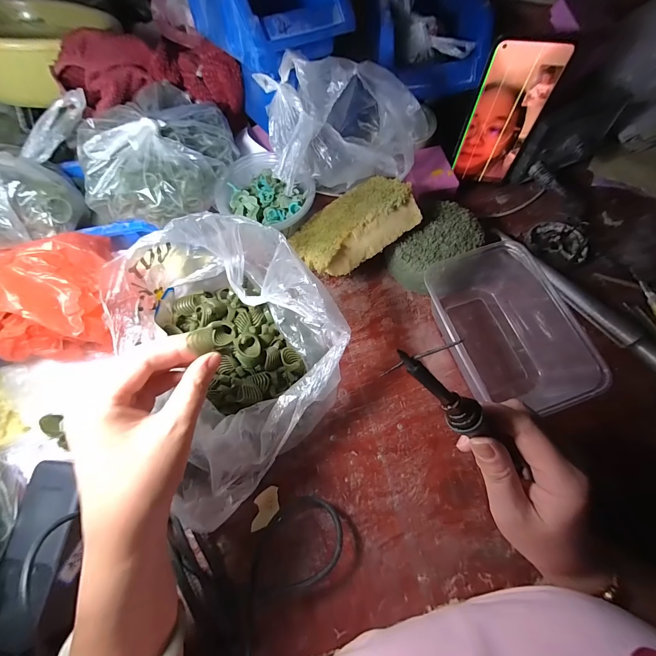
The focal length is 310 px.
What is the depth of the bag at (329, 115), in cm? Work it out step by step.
Edges: (268, 123), (426, 123)
Physical size parallel to the image plane ≈ 16.9 cm
Size in pixels = 426 - 268 = 158 px
Depth = focal length * physical size / size in pixels = 310 * 16.9 / 158 = 33.2 cm
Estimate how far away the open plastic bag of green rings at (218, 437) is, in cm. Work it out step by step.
Edges: (143, 236), (242, 502)
Physical size parallel to the image plane ≈ 26.0 cm
Size in pixels = sqrt((242 - 143)^2 + (502 - 236)^2) = 284 px
Depth = focal length * physical size / size in pixels = 310 * 26.0 / 284 = 28.4 cm
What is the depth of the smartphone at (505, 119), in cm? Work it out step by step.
Edges: (540, 40), (463, 178)
Physical size parallel to the image plane ≈ 18.0 cm
Size in pixels = sqrt((540 - 463)^2 + (178 - 40)^2) = 158 px
Depth = focal length * physical size / size in pixels = 310 * 18.0 / 158 = 35.3 cm
